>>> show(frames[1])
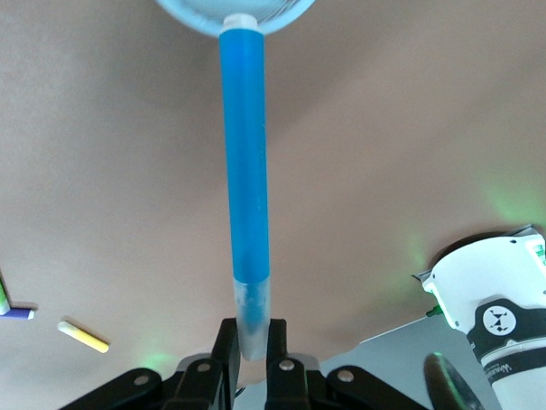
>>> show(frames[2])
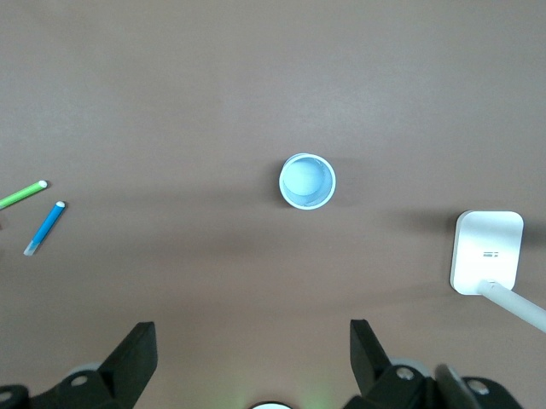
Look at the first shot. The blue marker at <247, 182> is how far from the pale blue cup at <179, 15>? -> About 9.3 cm.
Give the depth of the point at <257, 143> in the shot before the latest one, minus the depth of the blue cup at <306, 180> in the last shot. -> -49.3 cm.
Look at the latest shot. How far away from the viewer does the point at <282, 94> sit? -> About 60.0 cm.
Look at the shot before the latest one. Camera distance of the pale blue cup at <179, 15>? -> About 16.2 cm.
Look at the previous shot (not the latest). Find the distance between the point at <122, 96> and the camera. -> About 29.3 cm.
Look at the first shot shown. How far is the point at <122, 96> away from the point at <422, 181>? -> About 32.8 cm.
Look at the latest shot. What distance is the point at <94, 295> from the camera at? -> About 67.7 cm.
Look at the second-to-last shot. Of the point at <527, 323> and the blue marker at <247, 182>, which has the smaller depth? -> The blue marker at <247, 182>.
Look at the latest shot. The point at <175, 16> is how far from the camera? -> About 58.0 cm.
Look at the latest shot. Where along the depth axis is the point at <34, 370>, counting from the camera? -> About 71.0 cm.
